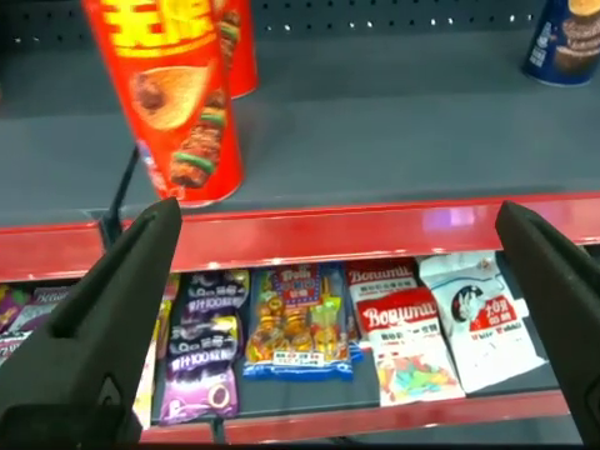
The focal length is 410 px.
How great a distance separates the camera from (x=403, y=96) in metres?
0.381

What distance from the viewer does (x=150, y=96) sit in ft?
0.735

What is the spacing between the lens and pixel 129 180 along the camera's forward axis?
314 mm

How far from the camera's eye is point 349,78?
1.347 feet

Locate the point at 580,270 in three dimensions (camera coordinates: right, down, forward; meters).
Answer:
(0.065, 0.011, 0.093)

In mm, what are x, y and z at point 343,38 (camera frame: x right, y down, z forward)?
(51, -218, 481)

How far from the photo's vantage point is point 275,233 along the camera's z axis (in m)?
0.279

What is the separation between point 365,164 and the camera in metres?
0.307

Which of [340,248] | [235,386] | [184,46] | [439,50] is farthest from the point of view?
[235,386]

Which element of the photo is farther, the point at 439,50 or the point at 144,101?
the point at 439,50

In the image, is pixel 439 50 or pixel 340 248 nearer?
pixel 340 248

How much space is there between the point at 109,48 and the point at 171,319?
0.531 metres

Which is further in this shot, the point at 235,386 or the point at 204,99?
the point at 235,386

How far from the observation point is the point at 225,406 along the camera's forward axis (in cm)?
56.9

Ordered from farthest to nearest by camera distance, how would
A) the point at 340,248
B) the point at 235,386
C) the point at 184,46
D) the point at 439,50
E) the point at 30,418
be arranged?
the point at 235,386 → the point at 439,50 → the point at 340,248 → the point at 184,46 → the point at 30,418

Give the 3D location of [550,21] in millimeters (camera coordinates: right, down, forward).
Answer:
(229, -186, 370)

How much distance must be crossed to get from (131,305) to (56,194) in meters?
0.249

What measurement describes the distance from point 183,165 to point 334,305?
1.471 feet

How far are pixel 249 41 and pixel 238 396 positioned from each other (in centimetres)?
46.3

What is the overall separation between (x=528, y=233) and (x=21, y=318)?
2.532 ft

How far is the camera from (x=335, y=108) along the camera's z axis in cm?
36.9

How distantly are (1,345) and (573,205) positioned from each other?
74.4 centimetres

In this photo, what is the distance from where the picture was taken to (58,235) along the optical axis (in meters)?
0.280
